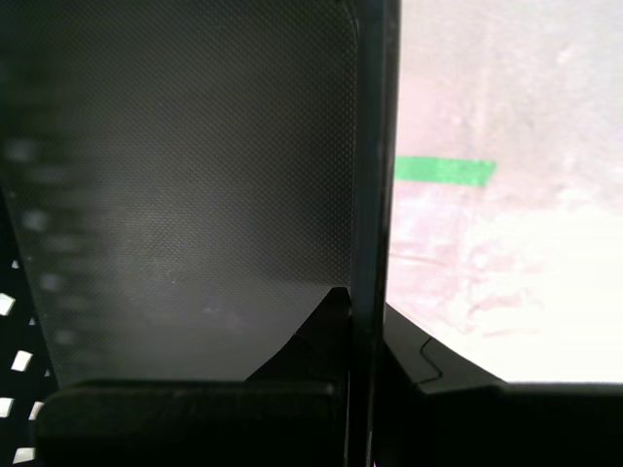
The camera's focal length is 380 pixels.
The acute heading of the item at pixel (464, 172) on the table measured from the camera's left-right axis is 4 degrees.
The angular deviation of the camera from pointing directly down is 17 degrees.
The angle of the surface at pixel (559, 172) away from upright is 90 degrees.
